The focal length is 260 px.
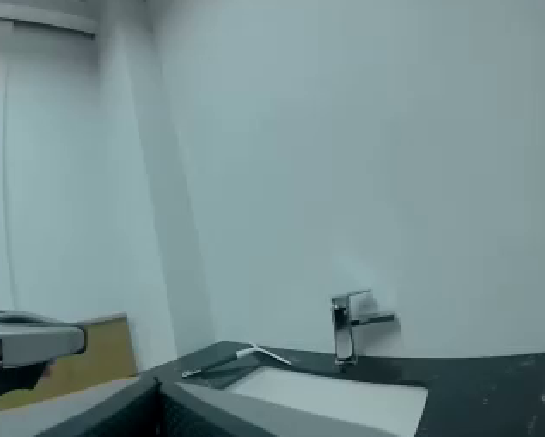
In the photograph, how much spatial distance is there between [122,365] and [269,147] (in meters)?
0.960

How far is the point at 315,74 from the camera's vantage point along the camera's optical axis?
27.11 inches

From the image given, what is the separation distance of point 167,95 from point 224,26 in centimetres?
35.3

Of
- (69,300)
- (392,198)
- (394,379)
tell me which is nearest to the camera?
(394,379)

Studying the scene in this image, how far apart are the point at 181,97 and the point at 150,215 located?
499mm

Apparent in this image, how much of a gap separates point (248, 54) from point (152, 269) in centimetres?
77.9

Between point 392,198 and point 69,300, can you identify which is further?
point 69,300

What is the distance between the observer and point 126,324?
0.854m

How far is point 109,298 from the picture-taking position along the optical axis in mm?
843

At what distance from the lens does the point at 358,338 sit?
0.645 metres

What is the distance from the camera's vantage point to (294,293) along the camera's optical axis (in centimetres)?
74.3

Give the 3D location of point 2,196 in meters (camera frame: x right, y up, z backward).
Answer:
(-0.956, 0.120, -0.611)

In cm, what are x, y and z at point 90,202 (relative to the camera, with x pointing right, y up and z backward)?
(-72.0, 8.8, -87.6)

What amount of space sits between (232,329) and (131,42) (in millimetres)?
1259

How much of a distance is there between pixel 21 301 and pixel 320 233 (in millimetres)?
1015

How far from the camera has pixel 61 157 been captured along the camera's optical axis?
2.698 ft

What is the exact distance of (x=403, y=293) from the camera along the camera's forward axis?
60.5cm

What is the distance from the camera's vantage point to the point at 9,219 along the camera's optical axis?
0.618 metres

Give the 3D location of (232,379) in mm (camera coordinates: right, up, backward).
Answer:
(-75, -403, -586)

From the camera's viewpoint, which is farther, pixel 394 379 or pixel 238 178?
pixel 238 178

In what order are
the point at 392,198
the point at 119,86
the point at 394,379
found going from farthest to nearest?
the point at 119,86
the point at 392,198
the point at 394,379

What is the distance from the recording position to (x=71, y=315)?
28.11 inches
